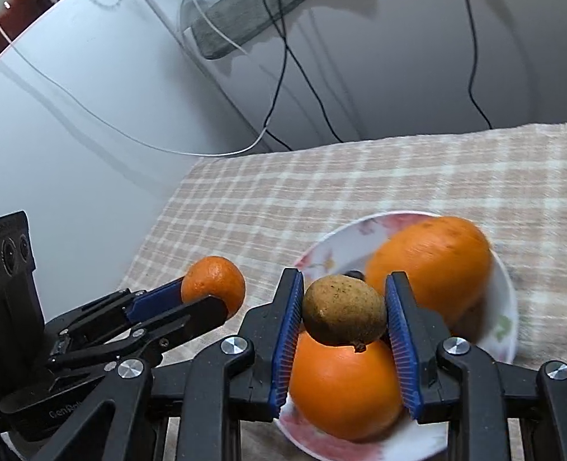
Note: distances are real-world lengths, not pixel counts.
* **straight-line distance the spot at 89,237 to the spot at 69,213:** 4.9 cm
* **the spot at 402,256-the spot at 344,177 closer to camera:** The spot at 402,256
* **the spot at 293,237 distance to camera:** 34.4 cm
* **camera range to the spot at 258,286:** 33.5 cm
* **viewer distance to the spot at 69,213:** 46.6 cm
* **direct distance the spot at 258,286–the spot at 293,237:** 6.0 cm
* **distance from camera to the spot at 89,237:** 49.2 cm
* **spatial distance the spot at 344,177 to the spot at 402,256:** 20.4 cm
